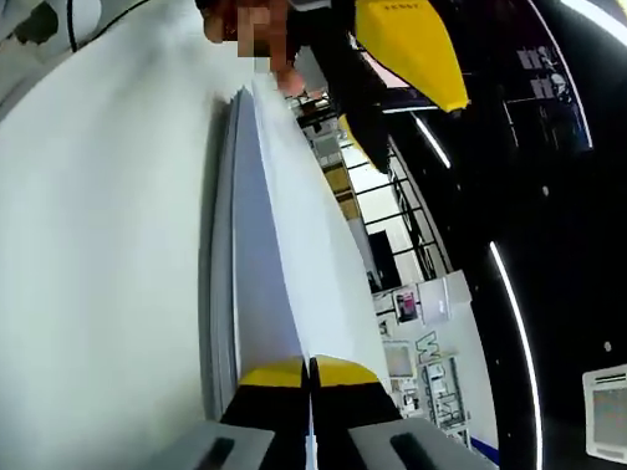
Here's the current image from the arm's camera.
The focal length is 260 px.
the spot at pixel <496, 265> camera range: 123.5 in.
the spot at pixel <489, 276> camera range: 155.0 in.
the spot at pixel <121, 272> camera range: 2.7 in.
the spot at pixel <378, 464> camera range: 1.6 in.
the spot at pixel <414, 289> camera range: 116.1 in.
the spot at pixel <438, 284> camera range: 111.5 in.
